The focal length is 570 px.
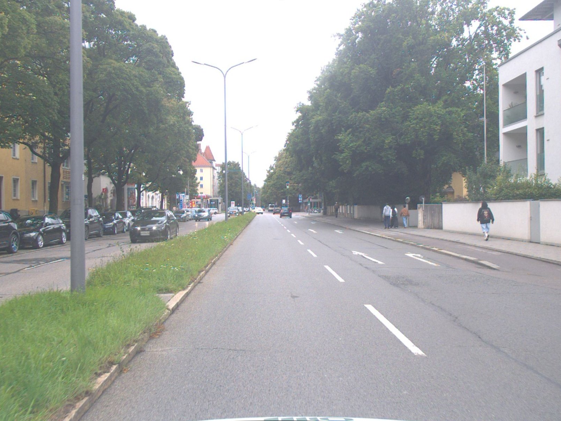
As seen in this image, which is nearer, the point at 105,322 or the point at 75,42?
the point at 105,322

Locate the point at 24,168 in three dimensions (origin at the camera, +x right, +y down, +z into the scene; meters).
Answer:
(-20.77, -3.26, 45.77)

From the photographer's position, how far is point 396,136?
42271mm

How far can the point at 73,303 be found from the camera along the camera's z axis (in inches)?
255

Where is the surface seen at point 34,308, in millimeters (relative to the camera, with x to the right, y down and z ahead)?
(-2763, 1051, 6355)

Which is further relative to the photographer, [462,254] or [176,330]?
[462,254]

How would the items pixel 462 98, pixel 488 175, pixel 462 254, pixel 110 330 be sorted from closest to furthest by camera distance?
1. pixel 110 330
2. pixel 462 254
3. pixel 488 175
4. pixel 462 98

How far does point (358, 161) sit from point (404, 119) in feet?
14.9

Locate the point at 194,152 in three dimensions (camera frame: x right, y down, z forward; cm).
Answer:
(-1039, -672, 6845)

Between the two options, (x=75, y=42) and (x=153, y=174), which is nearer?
(x=75, y=42)

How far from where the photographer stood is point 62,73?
91.3ft

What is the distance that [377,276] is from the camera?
12.8m

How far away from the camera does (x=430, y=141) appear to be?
42.0 metres

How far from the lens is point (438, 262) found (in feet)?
55.8

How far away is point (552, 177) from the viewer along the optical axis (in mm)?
27778

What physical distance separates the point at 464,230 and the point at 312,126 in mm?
18911

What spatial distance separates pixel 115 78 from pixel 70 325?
26.3m

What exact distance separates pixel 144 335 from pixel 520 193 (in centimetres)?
2316

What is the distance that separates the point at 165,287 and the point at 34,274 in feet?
20.2

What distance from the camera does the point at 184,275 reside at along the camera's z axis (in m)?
10.5

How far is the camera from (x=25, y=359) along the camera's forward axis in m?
4.34

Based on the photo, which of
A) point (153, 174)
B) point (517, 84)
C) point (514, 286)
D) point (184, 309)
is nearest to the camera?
point (184, 309)

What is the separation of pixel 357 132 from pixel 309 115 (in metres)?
6.35
